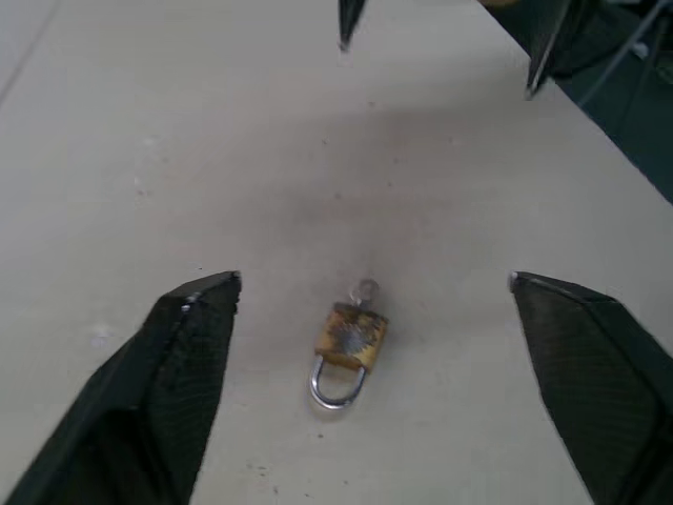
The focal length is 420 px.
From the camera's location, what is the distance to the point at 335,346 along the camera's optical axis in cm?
15.9

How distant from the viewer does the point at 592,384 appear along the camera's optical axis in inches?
2.77

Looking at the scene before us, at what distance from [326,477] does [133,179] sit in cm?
17.9

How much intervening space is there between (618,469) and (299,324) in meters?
0.121

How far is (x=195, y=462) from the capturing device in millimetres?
72

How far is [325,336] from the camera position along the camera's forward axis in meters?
0.163

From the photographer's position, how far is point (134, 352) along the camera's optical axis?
0.064 metres

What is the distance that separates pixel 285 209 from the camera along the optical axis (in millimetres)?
209

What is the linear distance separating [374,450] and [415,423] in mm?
17

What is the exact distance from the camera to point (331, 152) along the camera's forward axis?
0.783 ft

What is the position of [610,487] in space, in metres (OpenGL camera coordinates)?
(0.044, -0.038, -0.066)

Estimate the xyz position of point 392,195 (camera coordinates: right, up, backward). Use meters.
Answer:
(0.029, 0.031, -0.217)

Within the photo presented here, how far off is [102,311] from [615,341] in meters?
0.177

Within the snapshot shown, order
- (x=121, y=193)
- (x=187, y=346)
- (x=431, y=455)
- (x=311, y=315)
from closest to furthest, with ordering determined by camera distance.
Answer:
(x=187, y=346) → (x=431, y=455) → (x=311, y=315) → (x=121, y=193)

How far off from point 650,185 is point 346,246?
17.3 cm

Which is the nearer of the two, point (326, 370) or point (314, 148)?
point (326, 370)

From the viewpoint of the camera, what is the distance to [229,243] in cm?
19.4

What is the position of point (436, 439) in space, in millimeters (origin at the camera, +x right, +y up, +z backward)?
(34, -63, -140)

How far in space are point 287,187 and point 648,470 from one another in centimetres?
18.7

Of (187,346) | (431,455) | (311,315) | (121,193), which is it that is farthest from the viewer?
(121,193)

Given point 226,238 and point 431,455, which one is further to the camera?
point 226,238

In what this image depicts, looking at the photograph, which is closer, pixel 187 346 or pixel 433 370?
pixel 187 346

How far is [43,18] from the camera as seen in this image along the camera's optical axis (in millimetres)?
346
